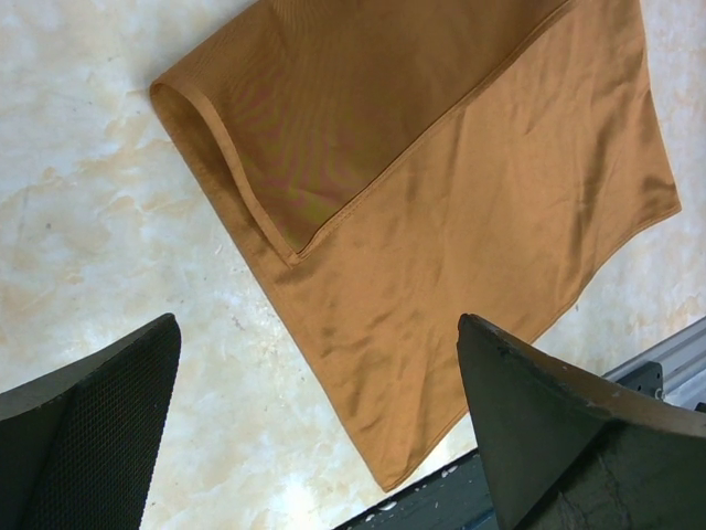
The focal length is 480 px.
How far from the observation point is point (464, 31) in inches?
14.20

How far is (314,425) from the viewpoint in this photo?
1.058 feet

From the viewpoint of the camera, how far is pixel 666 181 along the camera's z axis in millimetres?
524

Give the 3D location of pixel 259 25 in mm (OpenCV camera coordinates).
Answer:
(-54, -139, 272)

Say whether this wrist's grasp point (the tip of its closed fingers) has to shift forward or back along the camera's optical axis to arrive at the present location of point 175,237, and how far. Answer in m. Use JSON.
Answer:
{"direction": "forward", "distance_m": 0.110}

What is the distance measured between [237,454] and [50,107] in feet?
0.725

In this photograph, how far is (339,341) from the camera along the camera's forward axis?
0.325 meters

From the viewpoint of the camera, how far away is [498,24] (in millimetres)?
379

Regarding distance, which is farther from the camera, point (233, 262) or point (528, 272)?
point (528, 272)

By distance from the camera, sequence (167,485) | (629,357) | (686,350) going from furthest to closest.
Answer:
(686,350) > (629,357) > (167,485)

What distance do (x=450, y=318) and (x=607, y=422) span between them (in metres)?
0.310

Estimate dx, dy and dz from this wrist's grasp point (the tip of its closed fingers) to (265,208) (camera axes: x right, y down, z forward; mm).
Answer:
(-42, -54, 136)

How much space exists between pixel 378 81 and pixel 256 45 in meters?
0.090

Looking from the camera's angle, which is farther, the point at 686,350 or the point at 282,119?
the point at 686,350

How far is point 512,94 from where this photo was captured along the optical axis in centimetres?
39.6

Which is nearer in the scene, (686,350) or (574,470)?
(574,470)

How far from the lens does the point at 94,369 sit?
0.095m

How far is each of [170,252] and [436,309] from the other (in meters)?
0.205

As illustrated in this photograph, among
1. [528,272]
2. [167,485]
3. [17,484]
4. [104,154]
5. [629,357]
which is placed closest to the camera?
[17,484]

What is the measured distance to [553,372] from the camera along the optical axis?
0.330 ft

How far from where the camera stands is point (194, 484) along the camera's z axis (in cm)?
27.9

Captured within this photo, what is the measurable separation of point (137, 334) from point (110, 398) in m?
0.027

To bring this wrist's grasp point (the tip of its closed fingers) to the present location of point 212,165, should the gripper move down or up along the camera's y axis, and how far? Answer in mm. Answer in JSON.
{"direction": "up", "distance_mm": 76}

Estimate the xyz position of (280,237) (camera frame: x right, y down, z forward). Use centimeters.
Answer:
(-4.5, -1.7, 29.2)

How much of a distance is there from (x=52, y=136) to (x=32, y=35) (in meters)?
0.047

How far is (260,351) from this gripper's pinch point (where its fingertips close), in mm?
157

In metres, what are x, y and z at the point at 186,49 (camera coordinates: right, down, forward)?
(-0.091, -0.118, 0.253)
